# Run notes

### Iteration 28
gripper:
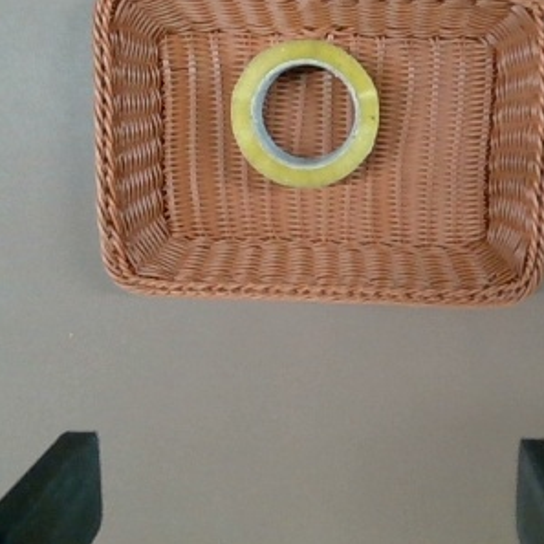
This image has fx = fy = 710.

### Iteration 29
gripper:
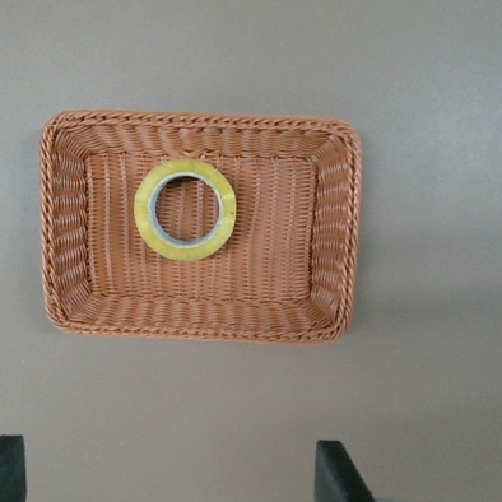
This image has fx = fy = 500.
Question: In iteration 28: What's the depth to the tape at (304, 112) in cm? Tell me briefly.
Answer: Its depth is about 58.6 cm.

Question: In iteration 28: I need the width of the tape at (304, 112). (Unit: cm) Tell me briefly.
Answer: Close to 11.1 cm.

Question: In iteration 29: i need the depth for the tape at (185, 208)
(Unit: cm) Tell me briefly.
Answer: Maybe 59.1 cm.

